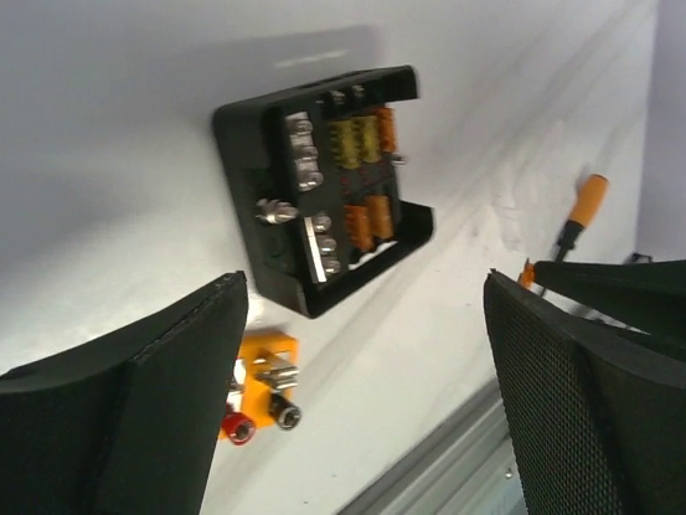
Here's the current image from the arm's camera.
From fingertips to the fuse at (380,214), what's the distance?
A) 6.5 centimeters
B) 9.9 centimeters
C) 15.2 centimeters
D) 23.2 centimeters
A) 6.5 centimeters
